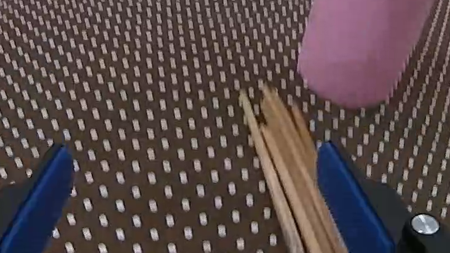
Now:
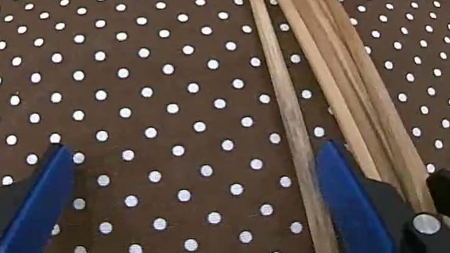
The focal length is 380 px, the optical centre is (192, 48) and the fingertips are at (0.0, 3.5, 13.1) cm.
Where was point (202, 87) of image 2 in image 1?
[211, 221]
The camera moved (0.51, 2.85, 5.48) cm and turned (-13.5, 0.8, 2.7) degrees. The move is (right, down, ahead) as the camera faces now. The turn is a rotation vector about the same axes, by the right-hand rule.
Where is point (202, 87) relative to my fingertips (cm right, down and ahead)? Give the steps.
In image 1: (211, 221)
Lens distortion: too large to triangulate
Depth by eye ≈ 13.9 cm
Right of the camera = (x - centre x) * depth / focal length = (202 - 192) * 13.9 / 380 = 0.4 cm
Down from the camera = (y - centre y) * depth / focal length = (87 - 48) * 13.9 / 380 = 1.4 cm
From the fingertips = (right, down, depth) - fingertips = (0.4, 1.4, 13.9) - (0.0, 3.5, 13.1) = (0.4, -2.1, 0.8) cm
Between the fingers? maybe
